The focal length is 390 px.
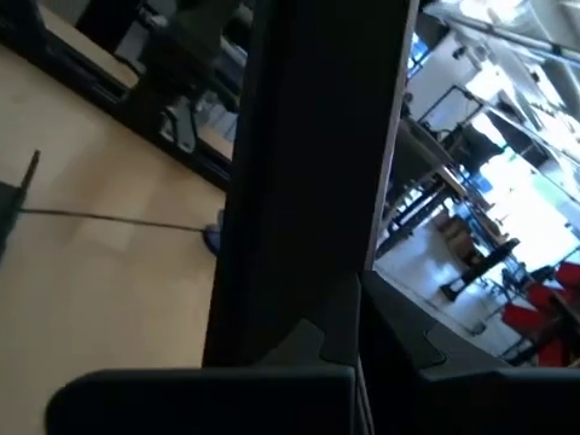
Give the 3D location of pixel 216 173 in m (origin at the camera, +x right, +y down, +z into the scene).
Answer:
(-0.112, -0.069, 0.623)

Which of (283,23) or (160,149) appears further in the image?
(160,149)

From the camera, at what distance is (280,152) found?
0.125 m

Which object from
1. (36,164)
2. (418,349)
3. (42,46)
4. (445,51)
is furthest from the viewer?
(445,51)

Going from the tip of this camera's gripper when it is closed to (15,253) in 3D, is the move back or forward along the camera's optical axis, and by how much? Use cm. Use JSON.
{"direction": "forward", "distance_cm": 21.6}

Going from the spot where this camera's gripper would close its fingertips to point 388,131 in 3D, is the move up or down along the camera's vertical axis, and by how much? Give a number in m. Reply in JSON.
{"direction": "up", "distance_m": 0.046}

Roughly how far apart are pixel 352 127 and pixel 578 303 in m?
3.018

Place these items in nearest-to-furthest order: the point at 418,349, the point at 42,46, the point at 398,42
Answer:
the point at 418,349
the point at 398,42
the point at 42,46

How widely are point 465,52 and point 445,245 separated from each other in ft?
7.688

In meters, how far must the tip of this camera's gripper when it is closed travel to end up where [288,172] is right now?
0.043

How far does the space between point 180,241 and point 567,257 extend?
4.508 meters

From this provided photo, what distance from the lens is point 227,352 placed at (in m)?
0.130

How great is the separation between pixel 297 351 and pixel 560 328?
306.6 cm

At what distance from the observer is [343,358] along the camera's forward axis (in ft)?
0.198

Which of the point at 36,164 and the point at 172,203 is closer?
the point at 36,164

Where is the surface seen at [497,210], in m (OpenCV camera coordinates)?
(2.365, -0.075, 4.275)

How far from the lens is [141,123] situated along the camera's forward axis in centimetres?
57.2

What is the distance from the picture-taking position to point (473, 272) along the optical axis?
403.7 centimetres

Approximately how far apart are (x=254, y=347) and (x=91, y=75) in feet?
1.817

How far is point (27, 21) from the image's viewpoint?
49.9 cm

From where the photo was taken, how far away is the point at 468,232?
4.215 m

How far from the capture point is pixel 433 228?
14.544 feet

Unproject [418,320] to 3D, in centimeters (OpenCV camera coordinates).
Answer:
(2.4, 1.9, 7.2)

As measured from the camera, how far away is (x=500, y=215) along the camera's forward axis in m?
4.256

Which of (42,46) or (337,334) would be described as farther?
(42,46)

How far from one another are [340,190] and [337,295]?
0.046 metres

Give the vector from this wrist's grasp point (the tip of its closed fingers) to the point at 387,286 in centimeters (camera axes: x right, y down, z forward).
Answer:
(0.3, -0.3, -1.9)
